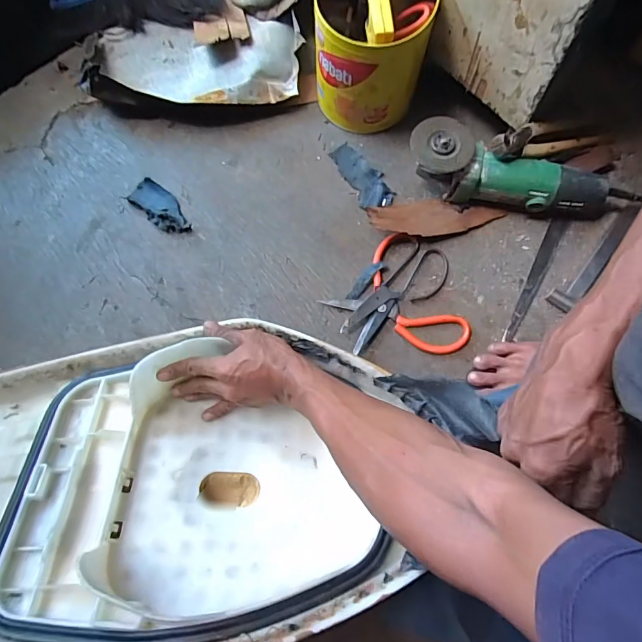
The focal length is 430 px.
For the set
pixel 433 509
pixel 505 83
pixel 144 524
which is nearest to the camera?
pixel 433 509

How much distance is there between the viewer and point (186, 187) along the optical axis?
0.641 meters

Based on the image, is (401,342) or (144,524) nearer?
(144,524)

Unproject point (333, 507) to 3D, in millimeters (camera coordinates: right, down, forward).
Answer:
(13, 204, 464)

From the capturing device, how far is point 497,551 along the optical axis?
227 mm

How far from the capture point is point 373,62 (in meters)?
0.530

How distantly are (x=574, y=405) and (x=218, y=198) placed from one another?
1.724 ft

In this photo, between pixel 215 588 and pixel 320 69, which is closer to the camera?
pixel 215 588

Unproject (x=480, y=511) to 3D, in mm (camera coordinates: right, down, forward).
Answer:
(92, 111, 248)

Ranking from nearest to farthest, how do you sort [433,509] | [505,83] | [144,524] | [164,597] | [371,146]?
[433,509] < [164,597] < [144,524] < [505,83] < [371,146]

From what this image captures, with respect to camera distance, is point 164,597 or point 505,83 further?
point 505,83

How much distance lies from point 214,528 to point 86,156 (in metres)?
0.570

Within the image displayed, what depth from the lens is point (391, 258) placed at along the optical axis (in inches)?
23.71

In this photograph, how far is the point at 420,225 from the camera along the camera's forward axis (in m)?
0.594

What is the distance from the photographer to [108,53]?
69.6cm

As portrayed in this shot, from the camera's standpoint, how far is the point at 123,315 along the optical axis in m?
0.597

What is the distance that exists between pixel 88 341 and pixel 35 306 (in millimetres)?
104

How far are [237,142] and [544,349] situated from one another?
0.530 meters

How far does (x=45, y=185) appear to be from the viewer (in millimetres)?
651

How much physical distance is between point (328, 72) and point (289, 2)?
0.176 meters

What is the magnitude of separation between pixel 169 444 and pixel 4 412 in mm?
232

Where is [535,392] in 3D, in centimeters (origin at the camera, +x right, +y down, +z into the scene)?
(16.5, 5.5, 33.2)

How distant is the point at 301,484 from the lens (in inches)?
19.24
